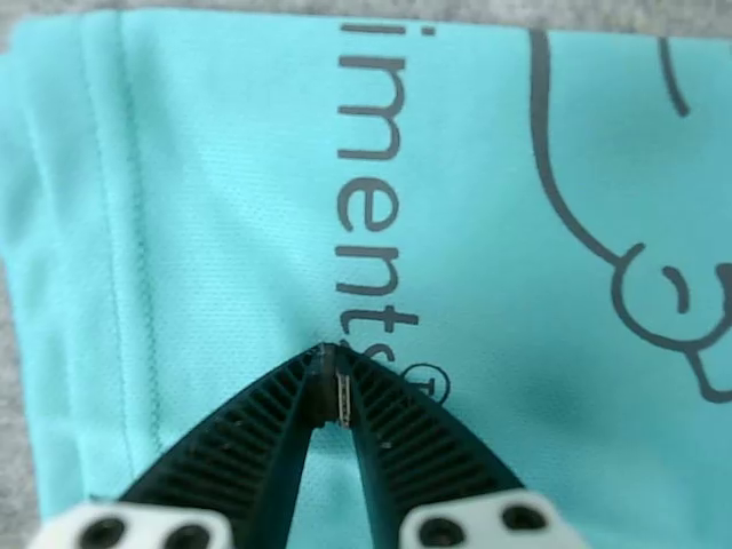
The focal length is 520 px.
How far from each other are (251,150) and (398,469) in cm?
6.7

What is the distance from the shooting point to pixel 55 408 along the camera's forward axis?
0.400ft

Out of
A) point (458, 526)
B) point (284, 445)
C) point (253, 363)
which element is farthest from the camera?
point (253, 363)

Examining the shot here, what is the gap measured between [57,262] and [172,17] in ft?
0.183

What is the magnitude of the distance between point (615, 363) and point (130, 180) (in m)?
0.110

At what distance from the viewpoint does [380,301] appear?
0.114 m

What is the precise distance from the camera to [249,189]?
10.7 centimetres

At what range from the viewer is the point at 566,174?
10.5 centimetres

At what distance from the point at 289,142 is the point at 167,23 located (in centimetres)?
3.3

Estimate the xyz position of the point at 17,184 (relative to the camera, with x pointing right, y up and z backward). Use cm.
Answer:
(-7.0, 1.8, -10.8)

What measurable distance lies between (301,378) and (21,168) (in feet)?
0.237

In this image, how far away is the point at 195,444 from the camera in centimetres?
9.3

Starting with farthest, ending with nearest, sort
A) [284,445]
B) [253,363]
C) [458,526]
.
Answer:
[253,363] → [284,445] → [458,526]

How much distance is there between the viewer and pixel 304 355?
11.3 centimetres

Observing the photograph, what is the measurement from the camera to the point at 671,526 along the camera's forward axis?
4.77 inches

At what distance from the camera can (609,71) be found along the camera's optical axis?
10.0 centimetres

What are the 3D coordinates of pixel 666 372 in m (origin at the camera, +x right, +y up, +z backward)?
(0.068, -0.023, -0.114)

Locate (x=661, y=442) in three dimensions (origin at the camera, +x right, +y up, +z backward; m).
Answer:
(0.069, -0.039, -0.118)

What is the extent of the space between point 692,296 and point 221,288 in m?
0.101

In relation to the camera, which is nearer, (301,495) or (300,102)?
(300,102)

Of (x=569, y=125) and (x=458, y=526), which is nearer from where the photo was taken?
(x=458, y=526)

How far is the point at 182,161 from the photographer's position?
107mm
